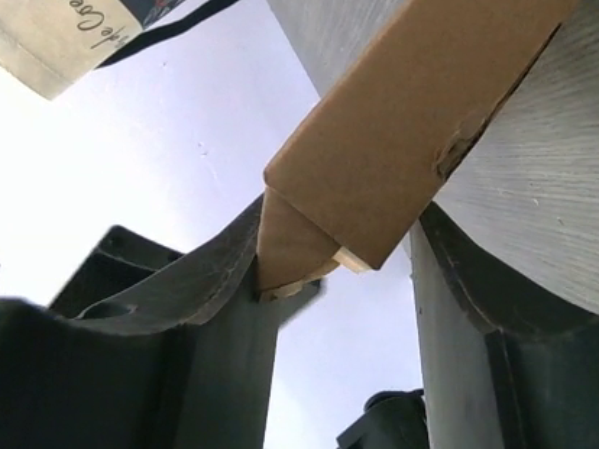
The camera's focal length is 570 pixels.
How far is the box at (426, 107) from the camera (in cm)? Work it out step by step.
Actual size ≈ 2.8 cm
Edges: (362, 56), (472, 144)
Apparent size = √((472 - 362)² + (144 - 56)²) = 141 px
Depth = focal length · actual size / apparent size = 570 · 2.8 / 141 = 11.3 cm
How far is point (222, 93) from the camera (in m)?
0.75
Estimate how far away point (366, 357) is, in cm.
78.2
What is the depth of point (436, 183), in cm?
11.3
